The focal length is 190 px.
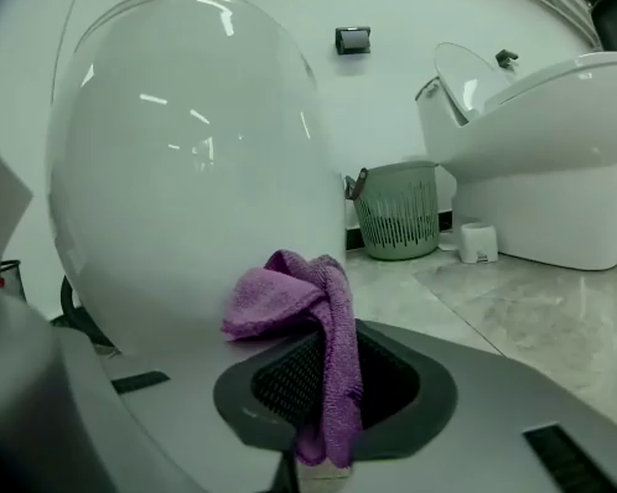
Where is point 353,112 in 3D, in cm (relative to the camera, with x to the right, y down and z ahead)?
(20.1, -64.9, 74.9)

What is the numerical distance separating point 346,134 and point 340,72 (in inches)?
13.89

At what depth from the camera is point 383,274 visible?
52.9 centimetres

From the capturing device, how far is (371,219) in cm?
60.1

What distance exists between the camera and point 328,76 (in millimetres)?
718

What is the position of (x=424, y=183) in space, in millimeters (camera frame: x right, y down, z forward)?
(368, -198, 504)

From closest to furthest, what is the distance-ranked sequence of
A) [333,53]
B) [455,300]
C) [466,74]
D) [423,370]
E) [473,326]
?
[423,370] < [473,326] < [455,300] < [466,74] < [333,53]

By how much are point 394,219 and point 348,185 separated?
20.4cm

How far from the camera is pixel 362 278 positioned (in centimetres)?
54.2

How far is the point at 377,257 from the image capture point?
0.638m

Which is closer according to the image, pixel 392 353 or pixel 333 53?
pixel 392 353

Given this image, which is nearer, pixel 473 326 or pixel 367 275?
pixel 473 326

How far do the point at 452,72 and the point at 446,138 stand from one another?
0.264 meters

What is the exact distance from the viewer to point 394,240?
0.572 m

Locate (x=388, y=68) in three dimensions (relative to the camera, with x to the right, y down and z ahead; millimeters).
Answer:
(381, -921, 660)

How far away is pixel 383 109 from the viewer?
723mm

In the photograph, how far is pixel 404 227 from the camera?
0.548 m

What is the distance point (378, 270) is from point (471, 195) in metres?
0.423

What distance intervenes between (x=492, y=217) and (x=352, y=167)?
2.032ft

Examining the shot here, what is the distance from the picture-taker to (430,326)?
0.267 m

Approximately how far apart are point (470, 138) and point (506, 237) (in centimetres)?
31.0

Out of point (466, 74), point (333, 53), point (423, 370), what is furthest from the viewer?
point (333, 53)
